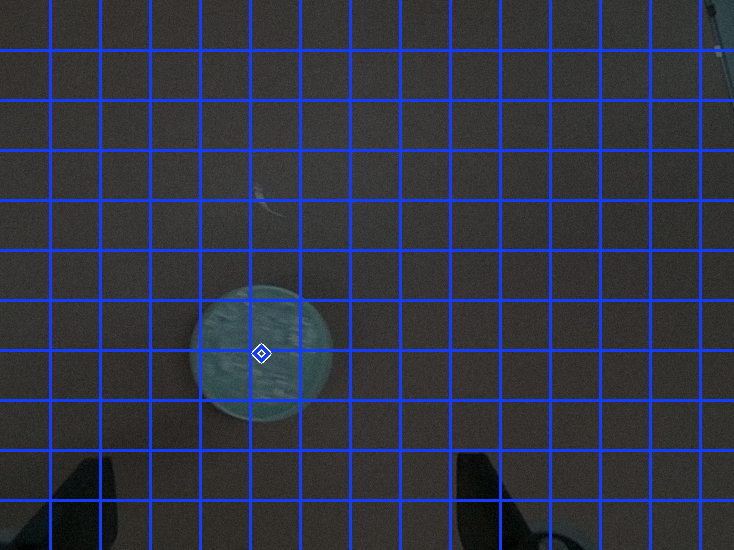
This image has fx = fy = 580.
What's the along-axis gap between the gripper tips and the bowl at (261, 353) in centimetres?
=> 42.1 cm.
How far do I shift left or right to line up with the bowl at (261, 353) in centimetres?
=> Left: 5.0 cm.
